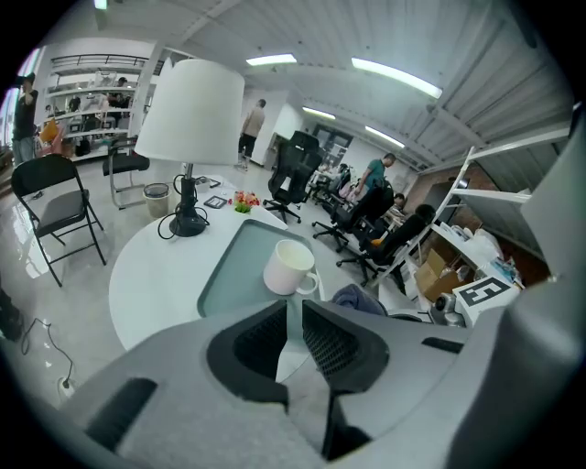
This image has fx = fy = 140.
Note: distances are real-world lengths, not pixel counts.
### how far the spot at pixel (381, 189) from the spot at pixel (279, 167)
~119 cm

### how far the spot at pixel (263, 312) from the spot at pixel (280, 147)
~162 cm

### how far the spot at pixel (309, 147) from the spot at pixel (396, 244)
~135 cm

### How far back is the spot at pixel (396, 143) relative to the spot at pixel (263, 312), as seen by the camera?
~294 cm

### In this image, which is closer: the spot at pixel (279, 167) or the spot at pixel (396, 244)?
The spot at pixel (396, 244)

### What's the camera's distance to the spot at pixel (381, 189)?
~138 cm

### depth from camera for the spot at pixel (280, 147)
~137 cm

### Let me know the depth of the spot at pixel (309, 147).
~131 cm

